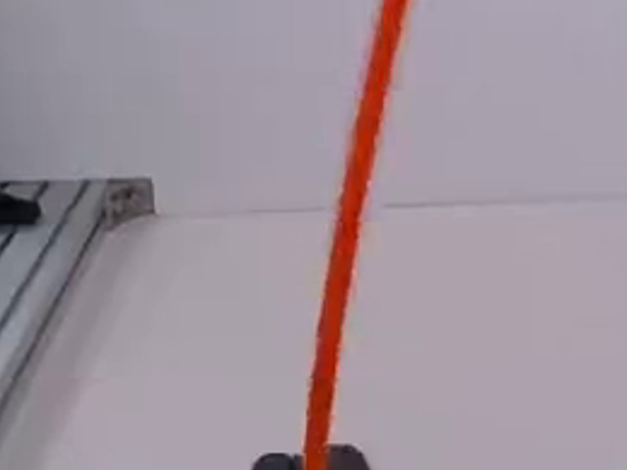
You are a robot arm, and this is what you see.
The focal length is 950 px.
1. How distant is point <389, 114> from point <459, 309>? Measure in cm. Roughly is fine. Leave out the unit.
20
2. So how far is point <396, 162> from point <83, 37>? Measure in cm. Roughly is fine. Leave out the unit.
30
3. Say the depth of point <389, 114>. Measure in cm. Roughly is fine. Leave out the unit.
83
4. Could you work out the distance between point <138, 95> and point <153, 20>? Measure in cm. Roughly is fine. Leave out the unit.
7
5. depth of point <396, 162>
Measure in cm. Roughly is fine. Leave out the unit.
86
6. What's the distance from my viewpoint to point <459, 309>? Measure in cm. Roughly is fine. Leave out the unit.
73
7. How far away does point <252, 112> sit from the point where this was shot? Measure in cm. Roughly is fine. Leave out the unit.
84
